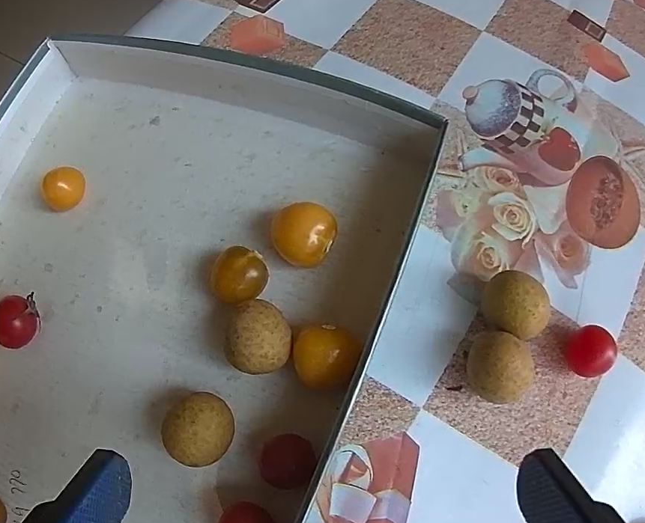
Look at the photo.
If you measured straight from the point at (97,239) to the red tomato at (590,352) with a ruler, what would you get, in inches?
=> Approximately 8.4 inches
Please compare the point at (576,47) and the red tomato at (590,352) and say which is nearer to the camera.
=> The red tomato at (590,352)
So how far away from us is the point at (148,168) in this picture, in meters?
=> Approximately 0.201 meters
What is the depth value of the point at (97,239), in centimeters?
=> Approximately 19.1 centimeters
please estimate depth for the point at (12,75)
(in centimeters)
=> Approximately 102.1 centimeters
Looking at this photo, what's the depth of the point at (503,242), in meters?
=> Approximately 0.188 meters
